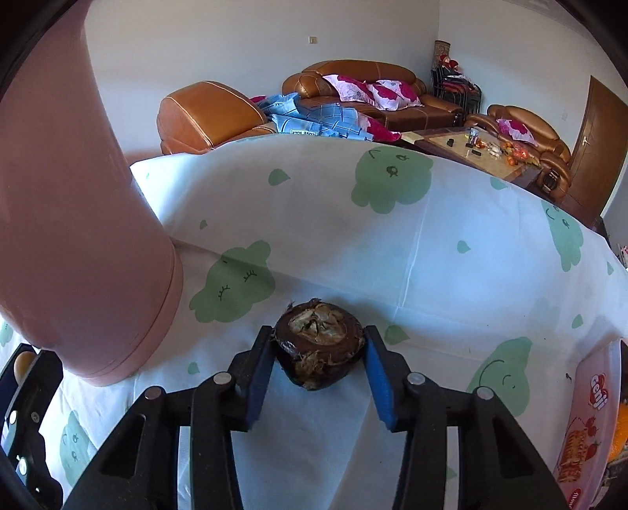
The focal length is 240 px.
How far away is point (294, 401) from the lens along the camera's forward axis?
10.4 centimetres

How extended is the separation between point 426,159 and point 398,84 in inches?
109.99

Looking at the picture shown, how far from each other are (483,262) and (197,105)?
3.608ft

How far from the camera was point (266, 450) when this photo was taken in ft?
0.287

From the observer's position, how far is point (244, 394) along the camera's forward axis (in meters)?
0.071

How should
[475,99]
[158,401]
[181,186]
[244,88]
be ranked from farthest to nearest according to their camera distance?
[475,99] > [244,88] > [181,186] > [158,401]

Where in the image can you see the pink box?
(589, 424)

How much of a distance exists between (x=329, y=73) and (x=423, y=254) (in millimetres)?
2464

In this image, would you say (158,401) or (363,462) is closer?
(158,401)

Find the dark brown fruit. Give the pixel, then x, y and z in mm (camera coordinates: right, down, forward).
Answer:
(319, 347), at (1, 33, 99)

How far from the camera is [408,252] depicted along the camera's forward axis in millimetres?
126

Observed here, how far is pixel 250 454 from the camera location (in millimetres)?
85

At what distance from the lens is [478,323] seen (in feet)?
0.383

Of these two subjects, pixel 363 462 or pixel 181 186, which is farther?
pixel 181 186

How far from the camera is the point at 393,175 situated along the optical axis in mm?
128

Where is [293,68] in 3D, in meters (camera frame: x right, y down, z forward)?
(-0.230, -1.995, 1.760)

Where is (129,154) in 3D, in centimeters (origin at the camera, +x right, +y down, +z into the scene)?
(-157.1, -97.3, 139.4)

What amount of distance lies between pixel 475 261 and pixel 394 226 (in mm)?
53

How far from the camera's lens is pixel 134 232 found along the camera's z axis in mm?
102
